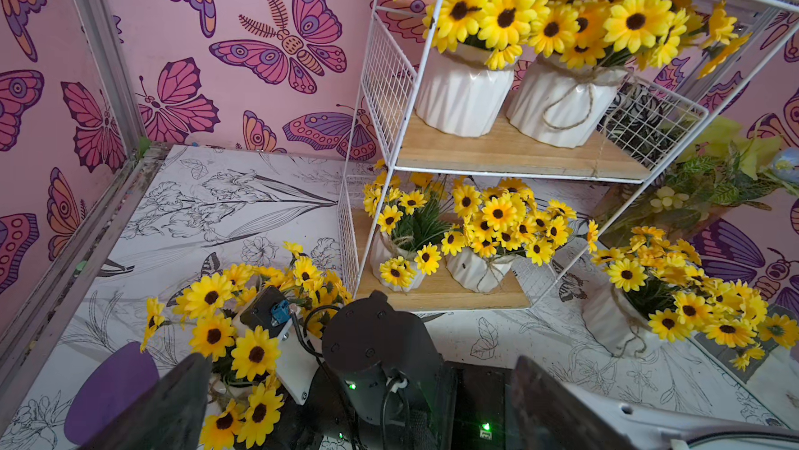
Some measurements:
TCP lateral offset to the rack at [598, 161]: Right 26.1 cm
wrist frame vert delta from the gripper axis to the sunflower pot at [463, 91]: Up 4.4 cm
fingertip plane to the rack at [598, 161]: 25.1 cm
the sunflower pot at [463, 91] left/right of gripper: Right
